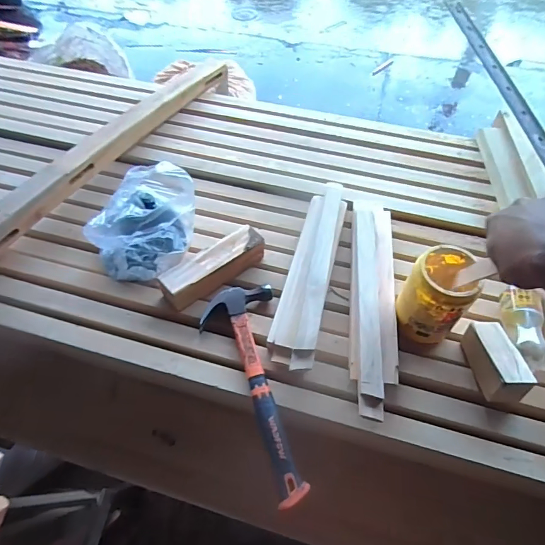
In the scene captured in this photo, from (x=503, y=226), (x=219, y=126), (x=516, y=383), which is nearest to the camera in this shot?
(x=503, y=226)

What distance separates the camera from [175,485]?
25.16 inches

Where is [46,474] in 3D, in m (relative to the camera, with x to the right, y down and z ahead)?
(-0.703, 0.627, 1.257)

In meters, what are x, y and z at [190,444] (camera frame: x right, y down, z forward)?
(-0.131, 0.275, 0.647)

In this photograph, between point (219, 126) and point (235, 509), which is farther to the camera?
point (219, 126)

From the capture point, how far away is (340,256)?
74.8cm

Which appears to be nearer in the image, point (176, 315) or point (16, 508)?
point (176, 315)

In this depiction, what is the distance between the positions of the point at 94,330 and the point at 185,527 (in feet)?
2.955

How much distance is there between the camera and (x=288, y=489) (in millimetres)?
503

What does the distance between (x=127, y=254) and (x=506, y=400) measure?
61.6 cm

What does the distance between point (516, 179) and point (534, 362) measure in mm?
376

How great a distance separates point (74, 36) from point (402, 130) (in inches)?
48.60

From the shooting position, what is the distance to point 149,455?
65.5 cm

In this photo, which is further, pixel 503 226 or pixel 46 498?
pixel 46 498

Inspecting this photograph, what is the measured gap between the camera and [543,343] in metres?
0.589

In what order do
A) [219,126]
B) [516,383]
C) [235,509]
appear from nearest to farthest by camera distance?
[516,383] < [235,509] < [219,126]

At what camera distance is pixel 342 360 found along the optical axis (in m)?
0.610

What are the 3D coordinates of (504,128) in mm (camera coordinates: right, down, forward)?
(493, -305, 860)

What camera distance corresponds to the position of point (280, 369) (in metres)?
0.605

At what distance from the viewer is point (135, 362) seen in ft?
2.046

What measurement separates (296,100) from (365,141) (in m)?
1.827

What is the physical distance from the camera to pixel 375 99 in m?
2.573

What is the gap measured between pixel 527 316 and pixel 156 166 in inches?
25.94
